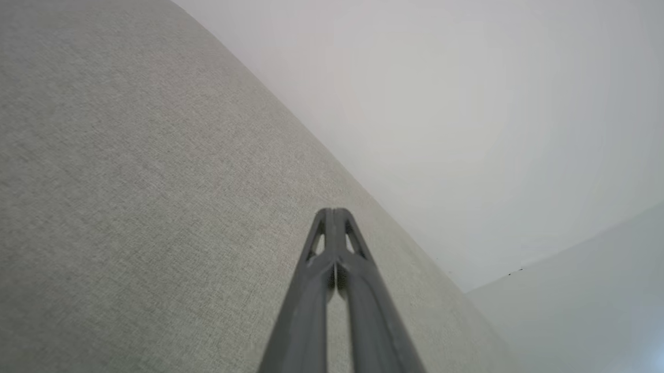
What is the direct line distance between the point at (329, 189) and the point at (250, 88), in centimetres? 18.5
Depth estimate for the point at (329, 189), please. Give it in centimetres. 38.7
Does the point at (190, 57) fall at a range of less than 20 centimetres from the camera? no
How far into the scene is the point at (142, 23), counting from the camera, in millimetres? 322
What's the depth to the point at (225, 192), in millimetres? 248
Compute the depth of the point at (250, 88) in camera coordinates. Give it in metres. 0.411
